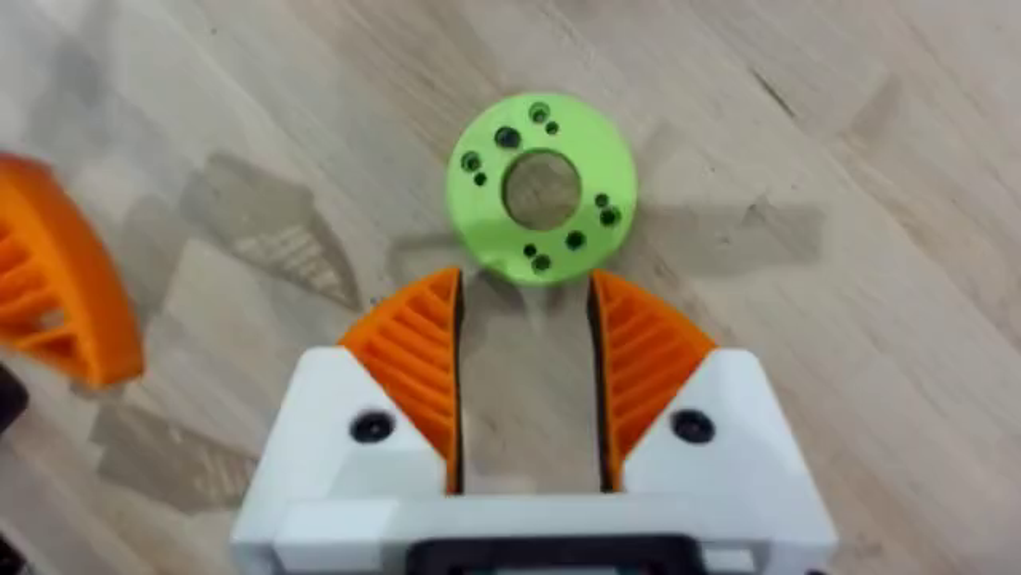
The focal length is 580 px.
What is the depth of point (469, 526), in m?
0.11
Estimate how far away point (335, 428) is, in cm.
13.9
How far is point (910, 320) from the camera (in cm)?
28.4
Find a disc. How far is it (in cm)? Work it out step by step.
Position in the image: (533, 125)
Edges: (541, 93), (541, 283)
Span in pixels = 283 − 93 = 190 px
Physical span ≈ 8.7 cm
Depth = focal length × physical span ÷ span in pixels = 580 × 8.7 ÷ 190 = 26.6 cm
